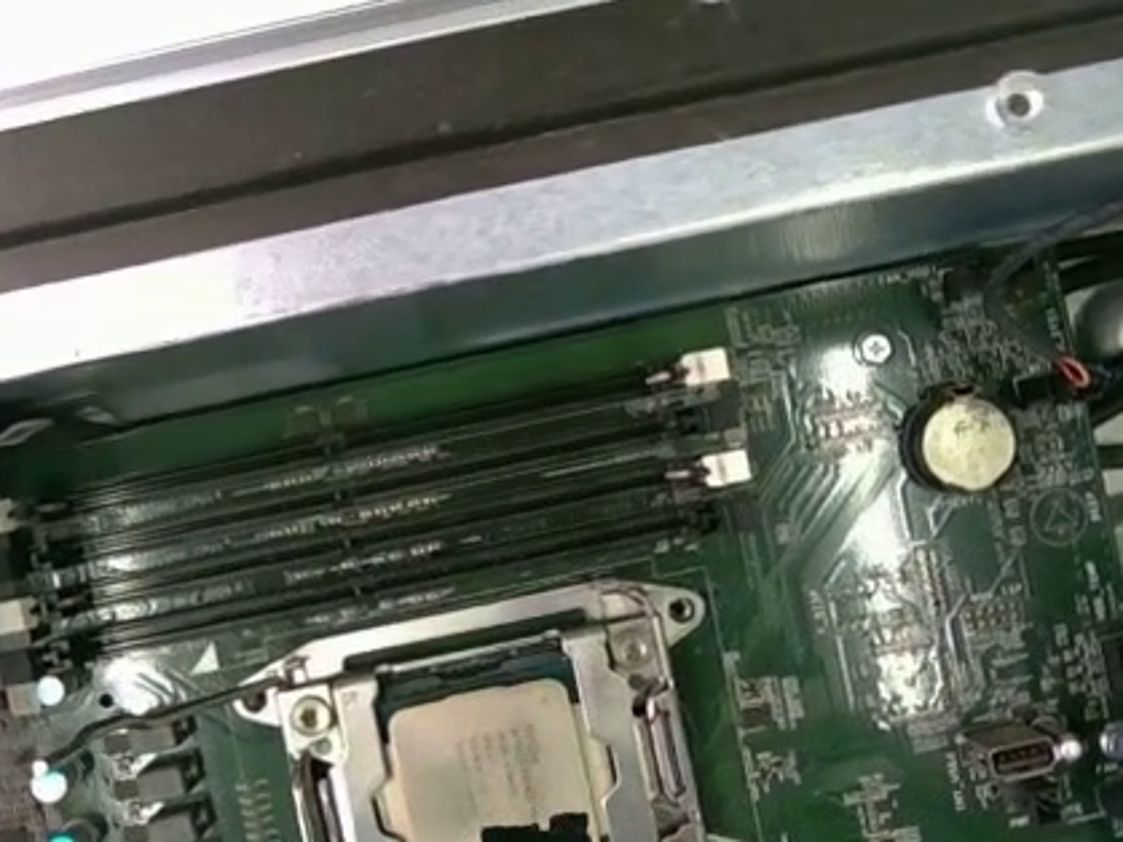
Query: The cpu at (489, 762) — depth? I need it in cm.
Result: 22.1 cm
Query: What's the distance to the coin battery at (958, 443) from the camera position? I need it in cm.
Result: 22.4 cm
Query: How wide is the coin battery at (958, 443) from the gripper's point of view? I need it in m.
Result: 0.024 m
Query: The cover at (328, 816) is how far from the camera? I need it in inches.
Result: 8.8 in
